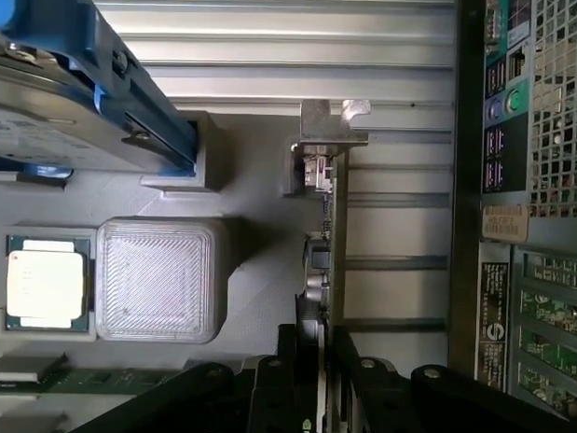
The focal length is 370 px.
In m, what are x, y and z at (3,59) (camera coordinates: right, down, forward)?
(-0.059, -0.032, 0.075)

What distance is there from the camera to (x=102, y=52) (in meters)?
0.082

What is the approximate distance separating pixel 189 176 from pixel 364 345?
5.70 inches

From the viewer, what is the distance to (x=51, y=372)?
20.5cm

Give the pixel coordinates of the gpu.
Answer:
[339,237]

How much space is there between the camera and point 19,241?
20.6 cm

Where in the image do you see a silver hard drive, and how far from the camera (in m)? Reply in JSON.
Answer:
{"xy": [63, 113], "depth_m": 0.103}

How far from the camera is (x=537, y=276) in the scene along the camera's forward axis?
0.195 m

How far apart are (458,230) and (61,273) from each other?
227mm

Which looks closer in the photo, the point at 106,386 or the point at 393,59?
the point at 106,386

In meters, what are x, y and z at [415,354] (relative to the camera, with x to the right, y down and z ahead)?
(0.079, 0.086, 0.226)

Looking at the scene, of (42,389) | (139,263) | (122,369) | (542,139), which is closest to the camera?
(139,263)

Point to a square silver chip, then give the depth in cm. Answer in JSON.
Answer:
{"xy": [46, 284], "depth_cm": 20.2}

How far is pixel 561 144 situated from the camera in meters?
0.154

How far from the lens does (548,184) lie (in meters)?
0.160

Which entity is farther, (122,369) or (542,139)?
(122,369)

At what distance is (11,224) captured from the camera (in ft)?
0.708

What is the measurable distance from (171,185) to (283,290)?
8.9cm

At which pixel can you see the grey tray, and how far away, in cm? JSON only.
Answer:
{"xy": [267, 206], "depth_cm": 21.9}

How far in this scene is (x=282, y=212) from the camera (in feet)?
0.721
